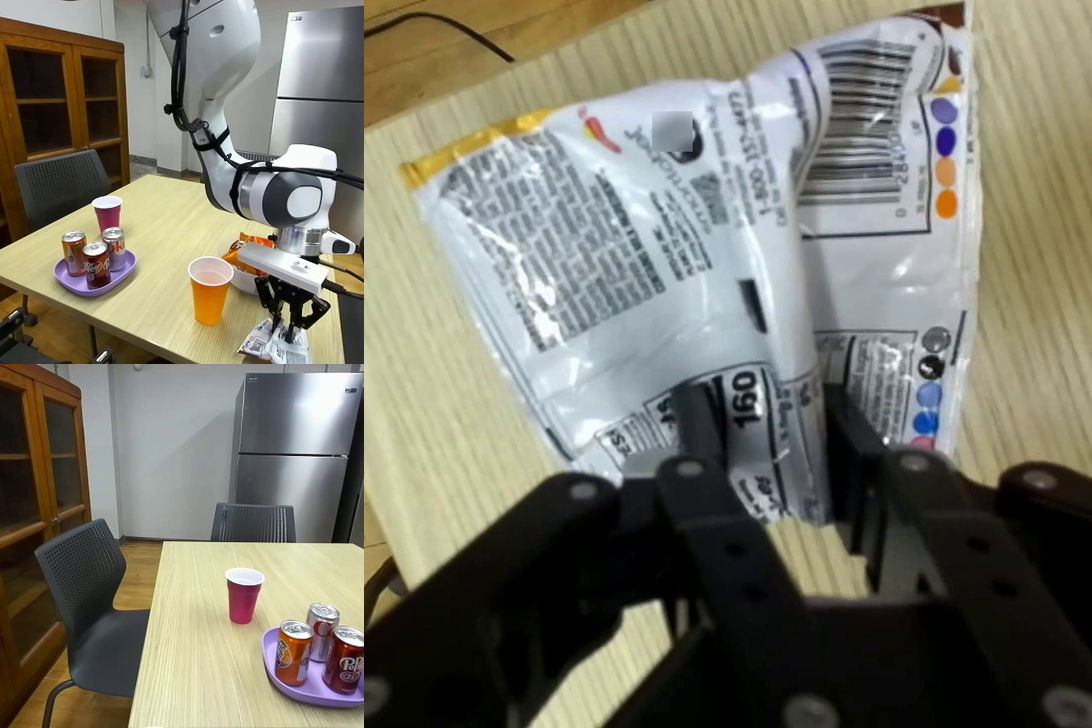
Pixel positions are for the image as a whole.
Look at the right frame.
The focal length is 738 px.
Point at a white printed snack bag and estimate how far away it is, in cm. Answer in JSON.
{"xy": [601, 244], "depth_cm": 14.8}
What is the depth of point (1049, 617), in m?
0.081
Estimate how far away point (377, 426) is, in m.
0.207
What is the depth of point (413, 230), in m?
0.197
